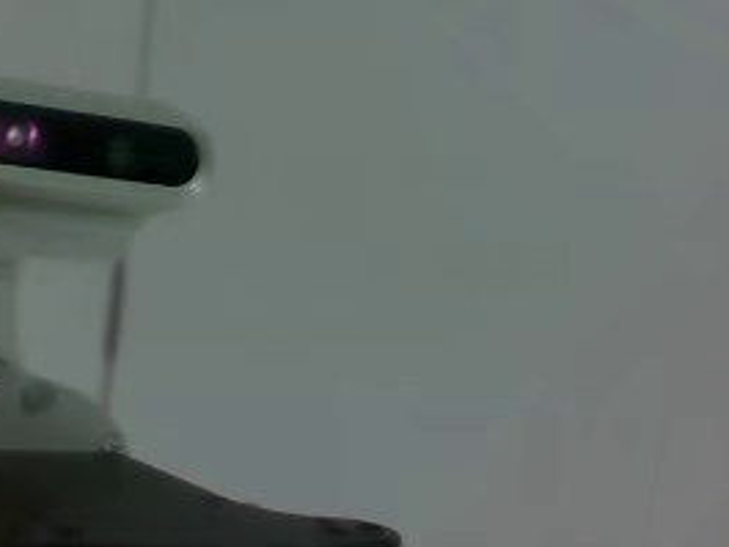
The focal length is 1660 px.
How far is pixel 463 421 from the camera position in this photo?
0.805m

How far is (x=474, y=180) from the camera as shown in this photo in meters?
0.794

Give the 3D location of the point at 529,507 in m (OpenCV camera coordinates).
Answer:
(0.079, 0.113, 0.819)

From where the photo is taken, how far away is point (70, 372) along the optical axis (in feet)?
2.462

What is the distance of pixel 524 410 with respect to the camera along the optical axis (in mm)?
813

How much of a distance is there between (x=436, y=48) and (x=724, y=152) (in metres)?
0.155

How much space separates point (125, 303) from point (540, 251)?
0.662 feet

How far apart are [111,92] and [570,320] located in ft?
0.814

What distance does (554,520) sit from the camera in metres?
0.823

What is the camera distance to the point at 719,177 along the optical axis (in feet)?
2.714

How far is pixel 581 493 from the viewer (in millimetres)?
825

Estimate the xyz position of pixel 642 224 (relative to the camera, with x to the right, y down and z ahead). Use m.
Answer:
(0.134, -0.024, 0.819)

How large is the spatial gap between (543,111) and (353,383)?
158 millimetres

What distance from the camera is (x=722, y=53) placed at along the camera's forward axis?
82.0 cm

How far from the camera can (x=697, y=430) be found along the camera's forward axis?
83.9cm

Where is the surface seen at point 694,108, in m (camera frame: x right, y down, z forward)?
(0.159, -0.080, 0.820)

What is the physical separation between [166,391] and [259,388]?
0.145 ft

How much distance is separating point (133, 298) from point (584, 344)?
0.727 feet
